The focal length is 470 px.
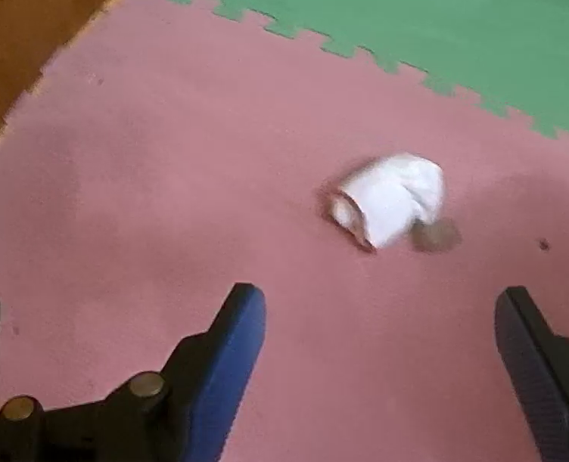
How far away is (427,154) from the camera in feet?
1.177

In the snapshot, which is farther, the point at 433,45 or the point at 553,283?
the point at 433,45

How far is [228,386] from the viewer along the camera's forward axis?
95 millimetres

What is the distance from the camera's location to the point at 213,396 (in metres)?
0.087

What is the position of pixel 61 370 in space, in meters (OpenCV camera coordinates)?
(-0.150, 0.094, 0.272)

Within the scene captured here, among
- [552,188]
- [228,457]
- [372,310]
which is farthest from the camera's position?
[552,188]

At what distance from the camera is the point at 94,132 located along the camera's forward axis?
1.126 feet

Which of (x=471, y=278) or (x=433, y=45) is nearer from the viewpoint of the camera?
(x=471, y=278)

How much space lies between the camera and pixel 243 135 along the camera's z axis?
13.87 inches

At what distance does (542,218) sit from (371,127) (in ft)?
0.538

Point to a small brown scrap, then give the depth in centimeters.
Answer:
(435, 236), 32.1 centimeters

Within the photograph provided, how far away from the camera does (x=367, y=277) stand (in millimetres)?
314

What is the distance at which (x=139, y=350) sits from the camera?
0.930 ft

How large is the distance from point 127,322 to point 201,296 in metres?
0.053

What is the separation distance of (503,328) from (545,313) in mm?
249

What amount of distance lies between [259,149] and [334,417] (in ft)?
0.653

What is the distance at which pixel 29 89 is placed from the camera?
0.354 m

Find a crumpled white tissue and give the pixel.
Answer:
(387, 199)

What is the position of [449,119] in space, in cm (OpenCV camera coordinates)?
(14.2, -9.6, 37.5)
